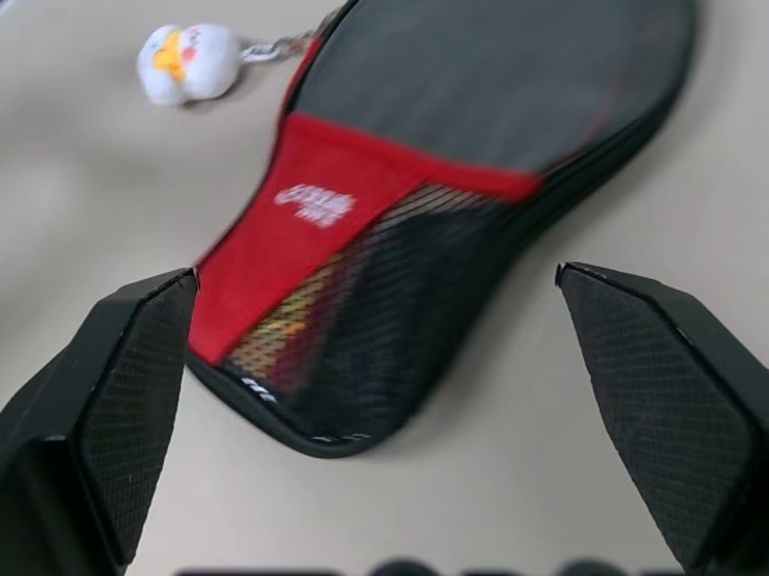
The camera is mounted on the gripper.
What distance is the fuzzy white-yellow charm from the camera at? The depth is 321 millimeters.
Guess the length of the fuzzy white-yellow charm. Best guess, 62 millimeters.
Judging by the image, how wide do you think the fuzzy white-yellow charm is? Somewhere near 41 millimeters.
